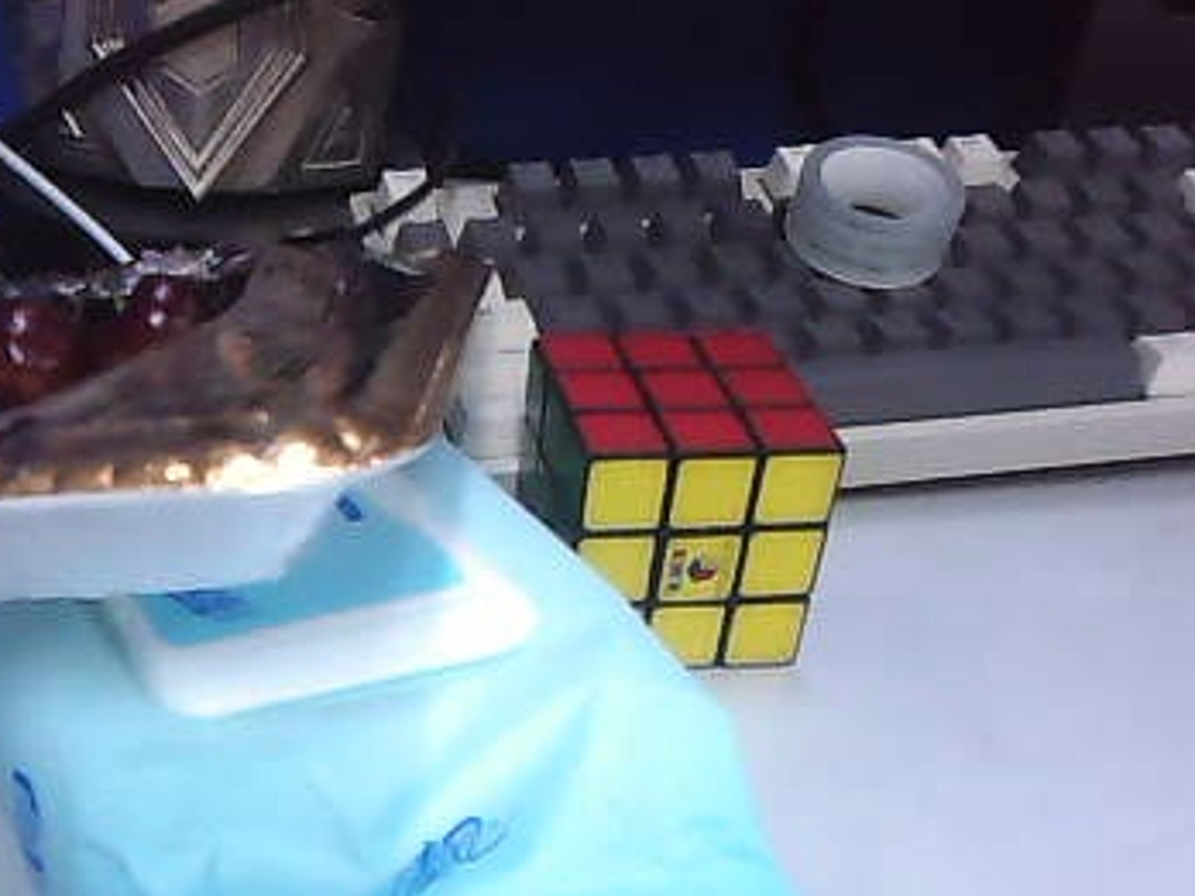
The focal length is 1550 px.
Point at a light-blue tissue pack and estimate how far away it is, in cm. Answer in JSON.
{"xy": [255, 873], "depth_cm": 24.0}
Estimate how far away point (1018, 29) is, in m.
0.595
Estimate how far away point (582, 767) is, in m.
0.263
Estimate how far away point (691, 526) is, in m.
0.327
